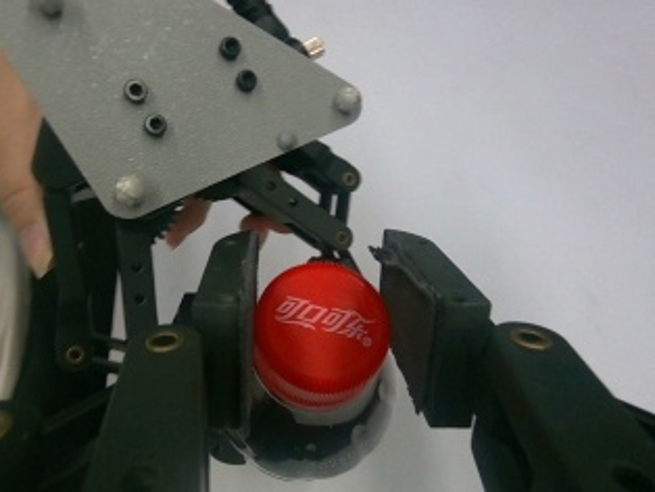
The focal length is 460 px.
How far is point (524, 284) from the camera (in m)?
0.298
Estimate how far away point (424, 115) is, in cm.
36.9
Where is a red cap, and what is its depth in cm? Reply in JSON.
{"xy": [320, 336], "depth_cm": 10.3}
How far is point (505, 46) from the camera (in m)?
0.402
